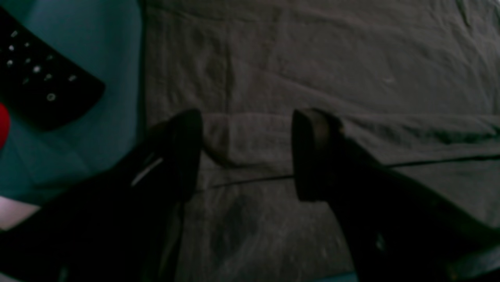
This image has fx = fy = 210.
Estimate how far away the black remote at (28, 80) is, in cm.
14.4
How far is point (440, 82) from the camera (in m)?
0.219
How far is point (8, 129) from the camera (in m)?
0.146
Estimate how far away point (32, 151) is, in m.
0.145
